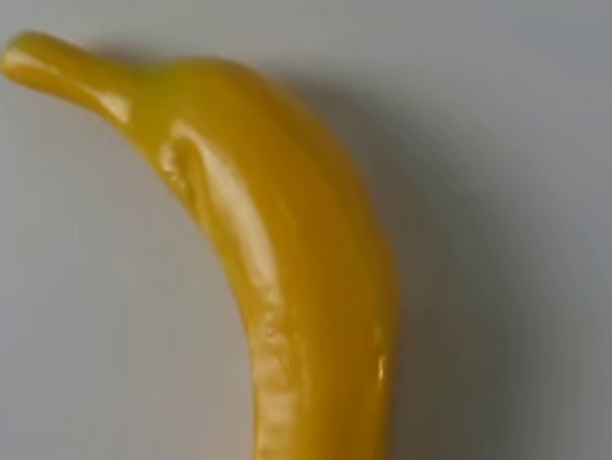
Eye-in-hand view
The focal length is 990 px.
<question>I'd like to know the distance between the spot at pixel x=455, y=35 and the spot at pixel x=414, y=313. Answer in inches. Leave out the unit.</question>
<answer>2.5</answer>
<question>What's the camera's distance to the spot at pixel x=414, y=313? Answer in inches. Leave out the unit.</question>
<answer>9.0</answer>
<question>Along the viewing direction, how far away is the spot at pixel x=532, y=161? Answer in inches. Leave out the unit.</question>
<answer>8.8</answer>
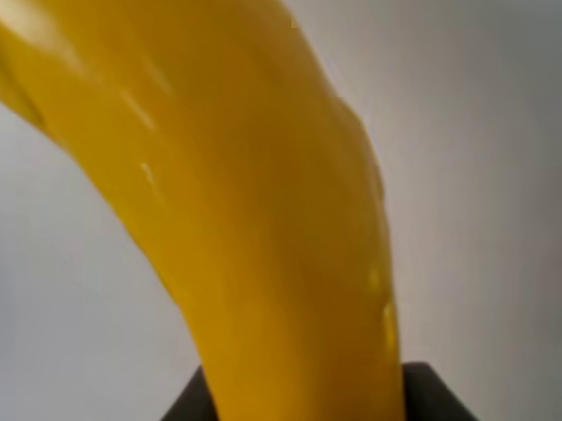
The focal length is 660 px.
<question>I'd like to know the distance between the spot at pixel x=383, y=143 and the spot at pixel x=223, y=359. Answer in inches. Leave out the unit.</question>
<answer>2.9</answer>
<question>What's the camera's distance to the spot at pixel x=18, y=139? Answer in inches. Leave out the unit.</question>
<answer>6.3</answer>
<question>Along the viewing direction, how far away is the spot at pixel x=223, y=359? Answer in inches. Leave out the unit.</question>
<answer>3.0</answer>
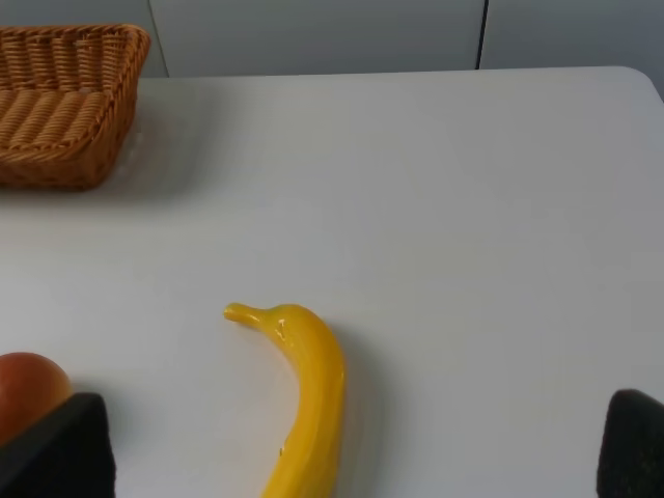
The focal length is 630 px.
<question>I'd like to know the distance between the spot at pixel x=626, y=460 and the spot at pixel x=379, y=419. Answer in inches. Leave out the unit.</question>
<answer>11.2</answer>
<question>What's the camera's distance to the spot at pixel x=630, y=342? Answer in inches. Leave out the unit.</question>
<answer>16.6</answer>
<question>Along the viewing direction, how far away is the spot at pixel x=379, y=419? Answer in inches. Leave out the unit.</question>
<answer>15.4</answer>
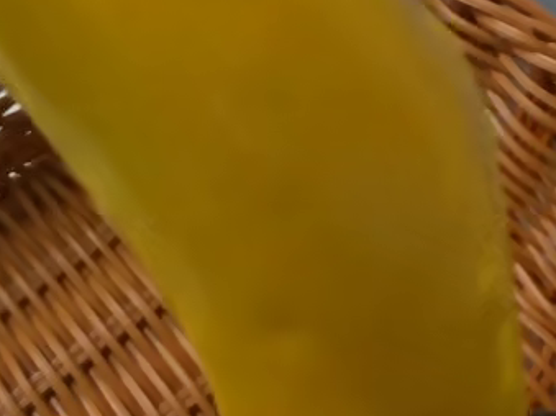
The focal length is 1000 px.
<question>I'd like to know the distance between the spot at pixel x=445, y=154 and the spot at pixel x=189, y=282. Answer in inches. Leave out the unit.</question>
<answer>0.8</answer>
<question>What's the camera's distance to the spot at pixel x=445, y=154? Answer in inches. Leave out the unit.</question>
<answer>2.9</answer>
<question>Along the viewing direction, how far away is the spot at pixel x=107, y=313? Answer in inches. Leave out the unit.</question>
<answer>10.9</answer>
